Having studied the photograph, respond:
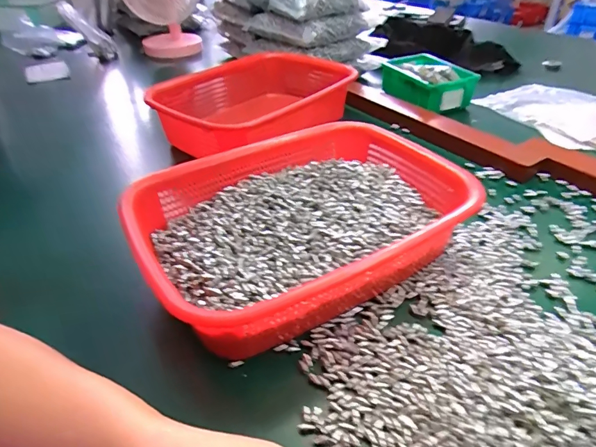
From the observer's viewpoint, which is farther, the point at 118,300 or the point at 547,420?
the point at 118,300

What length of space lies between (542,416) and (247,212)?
0.885ft

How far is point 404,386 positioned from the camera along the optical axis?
0.282 metres

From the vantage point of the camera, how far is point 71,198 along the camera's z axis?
1072 mm

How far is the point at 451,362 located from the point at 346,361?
7.6 cm

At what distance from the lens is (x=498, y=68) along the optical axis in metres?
0.852

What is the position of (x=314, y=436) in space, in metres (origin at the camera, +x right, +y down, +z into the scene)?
(0.011, 0.135, 0.258)

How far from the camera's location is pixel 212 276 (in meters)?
0.312

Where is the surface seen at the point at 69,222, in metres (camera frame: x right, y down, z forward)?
(-0.641, -0.003, 1.141)

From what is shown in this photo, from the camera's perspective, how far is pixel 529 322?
1.045 feet

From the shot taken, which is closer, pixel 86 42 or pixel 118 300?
pixel 86 42

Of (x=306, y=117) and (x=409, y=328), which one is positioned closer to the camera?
(x=409, y=328)

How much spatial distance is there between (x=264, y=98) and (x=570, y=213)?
520 millimetres

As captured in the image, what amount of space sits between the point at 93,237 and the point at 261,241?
993 millimetres

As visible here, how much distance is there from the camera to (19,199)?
1.160 meters

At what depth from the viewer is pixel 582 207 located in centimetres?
44.8

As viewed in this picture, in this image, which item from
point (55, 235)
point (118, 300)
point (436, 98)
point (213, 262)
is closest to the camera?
point (213, 262)

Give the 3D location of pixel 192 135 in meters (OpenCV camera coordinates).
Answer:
(-0.132, -0.110, 0.508)

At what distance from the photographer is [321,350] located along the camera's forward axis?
30.7 centimetres

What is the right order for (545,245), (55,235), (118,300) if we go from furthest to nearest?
(118,300) > (55,235) > (545,245)

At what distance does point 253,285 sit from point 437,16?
96.4cm

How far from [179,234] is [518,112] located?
1.867 feet

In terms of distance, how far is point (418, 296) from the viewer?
348 mm
